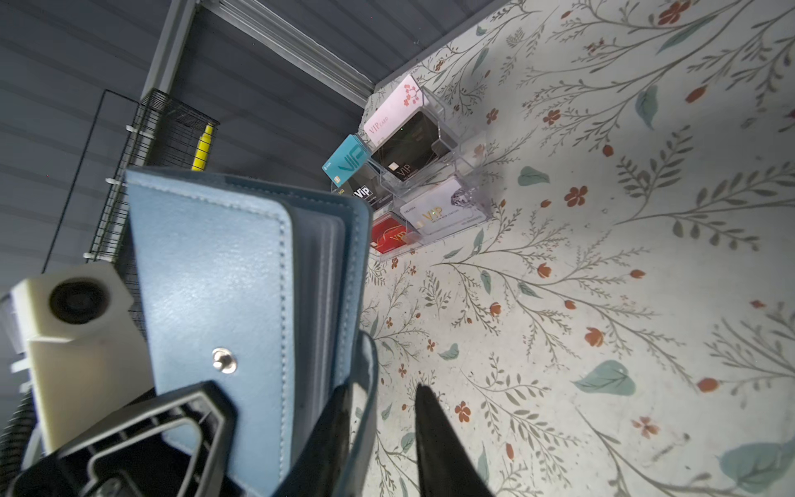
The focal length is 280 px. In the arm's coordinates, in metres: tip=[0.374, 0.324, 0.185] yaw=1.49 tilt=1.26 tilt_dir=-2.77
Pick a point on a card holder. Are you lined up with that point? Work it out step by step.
Card holder: pixel (215, 280)
Where the gripper would land, going straight down: (380, 401)
Offset right in the picture ≈ -0.002 m
Offset up in the picture ≈ 0.028 m
Picture right, in the arm's axes = (cos(yaw), sin(yaw)) = (cos(1.49), sin(1.49)) = (0.081, 0.997)
Picture up, in the arm's axes = (-sin(yaw), cos(yaw)) = (-0.997, 0.081)
Move = offset right * picture right + offset up * picture up = -0.002 * (0.081, 0.997) + 0.028 * (-0.997, 0.081) = (-0.028, 0.000) m
Target = tip + move = (0.374, 0.324) + (-0.028, 0.000) = (0.346, 0.324) m
Length of the move = sqrt((-0.028)^2 + 0.000^2) = 0.028 m
Lined up (within 0.02 m)? 0.028 >= 0.02, so no
